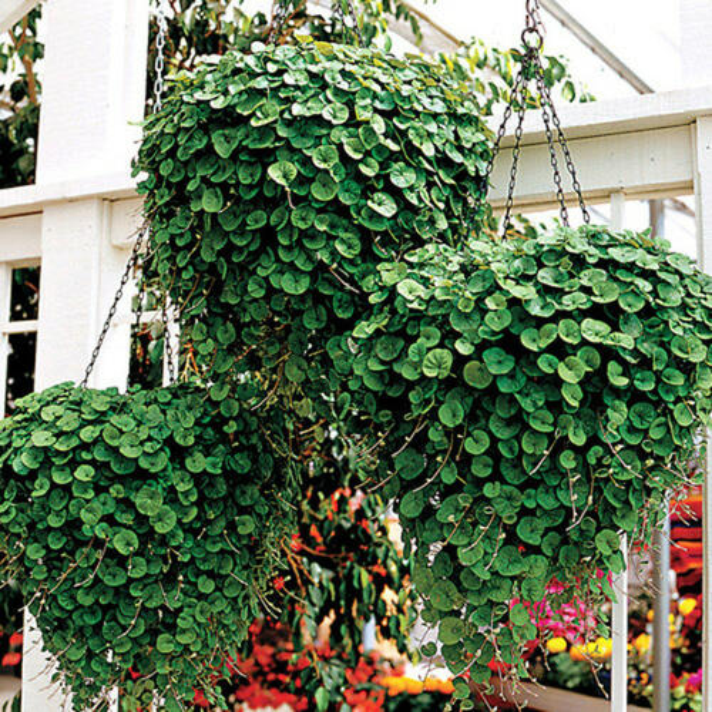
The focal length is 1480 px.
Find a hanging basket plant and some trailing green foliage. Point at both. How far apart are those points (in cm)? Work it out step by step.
Hanging basket plant: pixel (533, 419), depth ≈ 188.0 cm
Trailing green foliage: pixel (299, 201), depth ≈ 205.4 cm
Gap across the image ≈ 42.4 cm
Depth gap = 205.4 - 188.0 = 17.4 cm
Total distance = sqrt(gap across the image^2 + depth gap^2) = sqrt(42.4^2 + 17.4^2) = 45.8 cm
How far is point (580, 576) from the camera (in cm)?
195.0
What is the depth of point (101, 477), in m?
2.17
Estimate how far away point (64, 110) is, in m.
2.84
